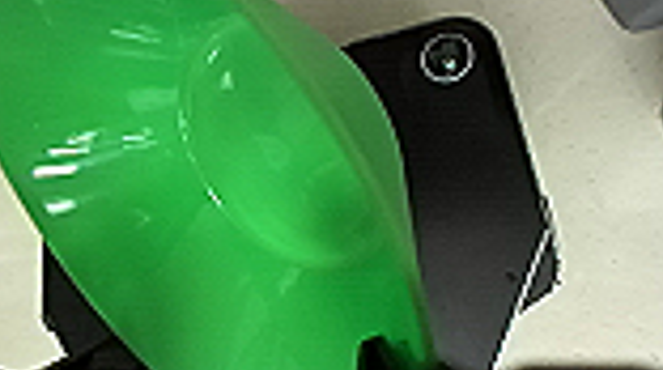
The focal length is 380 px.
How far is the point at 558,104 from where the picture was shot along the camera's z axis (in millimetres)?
662

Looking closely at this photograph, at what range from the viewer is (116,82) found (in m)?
0.189

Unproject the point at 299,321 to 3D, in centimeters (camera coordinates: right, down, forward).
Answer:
(-1.5, 6.6, 18.6)

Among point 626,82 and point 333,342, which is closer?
point 333,342

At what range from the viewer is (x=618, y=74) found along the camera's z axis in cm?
64.1

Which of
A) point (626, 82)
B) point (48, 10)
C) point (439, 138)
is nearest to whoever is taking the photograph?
point (48, 10)

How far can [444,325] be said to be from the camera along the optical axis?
39.8 centimetres

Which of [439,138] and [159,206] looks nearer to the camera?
[159,206]

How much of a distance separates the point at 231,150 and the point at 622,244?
0.705 m

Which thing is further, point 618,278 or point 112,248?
point 618,278

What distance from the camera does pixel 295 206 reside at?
189mm

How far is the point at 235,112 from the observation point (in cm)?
18.7

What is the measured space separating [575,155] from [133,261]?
2.287ft

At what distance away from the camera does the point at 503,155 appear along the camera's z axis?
40.4 centimetres

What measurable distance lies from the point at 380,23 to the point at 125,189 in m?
0.661

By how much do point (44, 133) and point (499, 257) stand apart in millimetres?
386

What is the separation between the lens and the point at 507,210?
0.396 meters

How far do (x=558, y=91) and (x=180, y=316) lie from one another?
0.699 m

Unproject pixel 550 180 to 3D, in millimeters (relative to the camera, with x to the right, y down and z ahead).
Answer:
(378, -7, 664)

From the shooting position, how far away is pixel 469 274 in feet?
1.308

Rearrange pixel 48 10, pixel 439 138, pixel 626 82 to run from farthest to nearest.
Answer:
pixel 626 82
pixel 439 138
pixel 48 10

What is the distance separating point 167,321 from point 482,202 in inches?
12.72

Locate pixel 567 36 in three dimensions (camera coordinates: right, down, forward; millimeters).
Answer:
(404, -256, 659)
